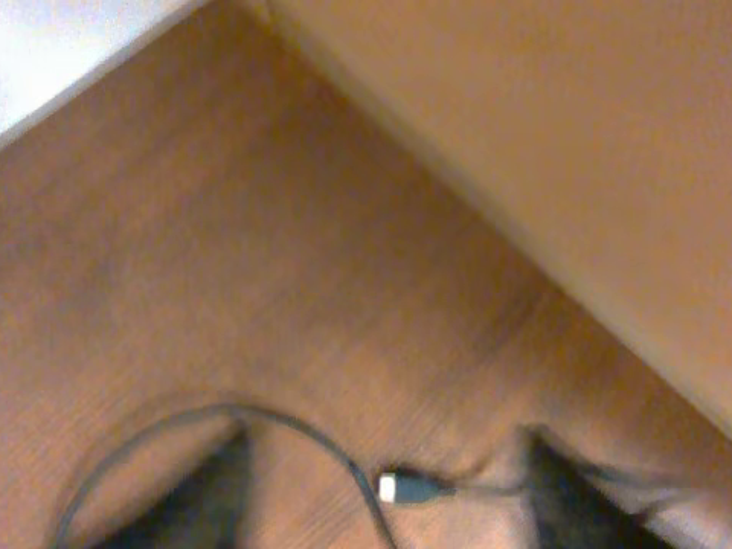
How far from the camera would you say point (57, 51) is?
About 41.3 cm from the camera.
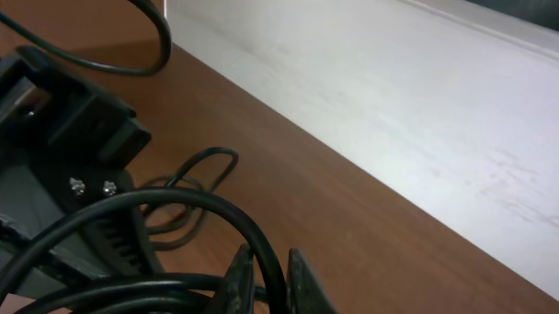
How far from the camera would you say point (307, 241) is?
About 53.9 cm from the camera.
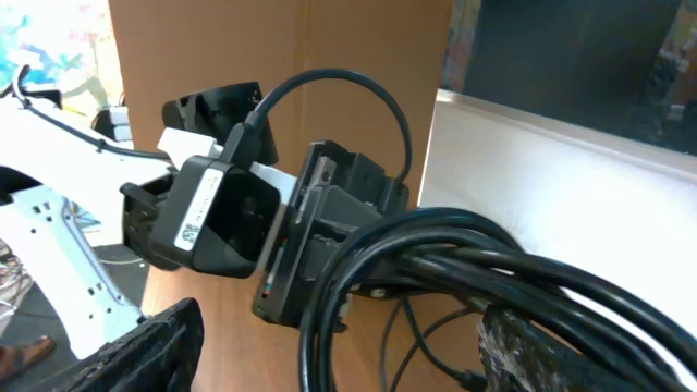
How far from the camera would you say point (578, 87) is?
About 77.3 cm from the camera.
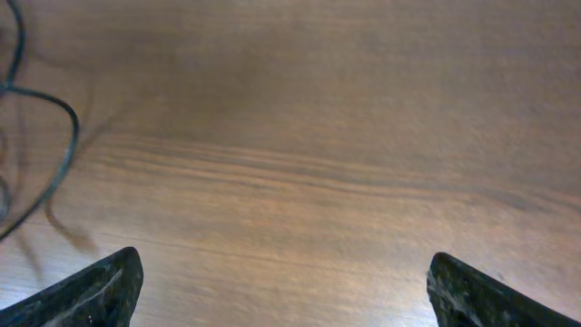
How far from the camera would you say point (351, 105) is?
About 29.5 cm from the camera.
